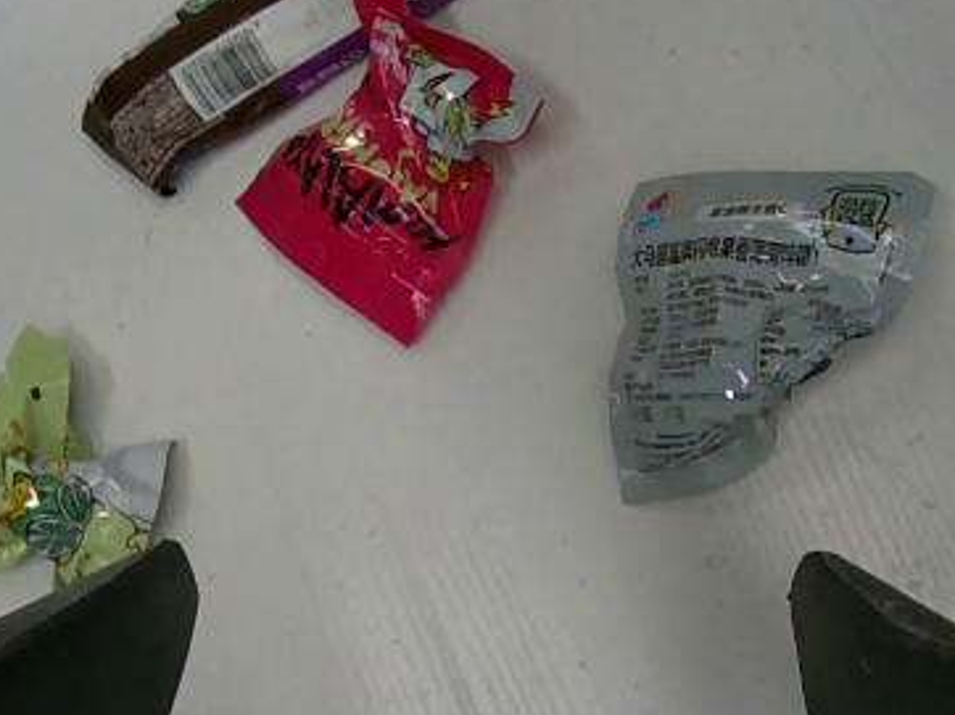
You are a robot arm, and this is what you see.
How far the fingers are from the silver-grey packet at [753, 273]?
Distance is 16.9 centimetres.
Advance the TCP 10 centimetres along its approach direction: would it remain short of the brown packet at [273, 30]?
Yes.
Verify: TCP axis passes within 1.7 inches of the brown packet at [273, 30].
No.
